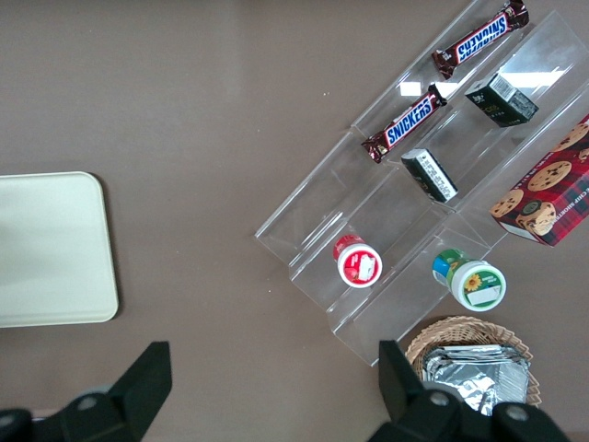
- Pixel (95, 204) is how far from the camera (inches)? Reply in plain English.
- I'd say 23.9 inches.
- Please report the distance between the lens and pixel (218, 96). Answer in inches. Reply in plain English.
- I'd estimate 22.8 inches.
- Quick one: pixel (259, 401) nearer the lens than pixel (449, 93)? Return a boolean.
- False
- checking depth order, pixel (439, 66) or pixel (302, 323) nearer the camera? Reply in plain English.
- Pretty sure it's pixel (439, 66).
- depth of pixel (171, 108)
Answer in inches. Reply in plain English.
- It's about 22.9 inches away.
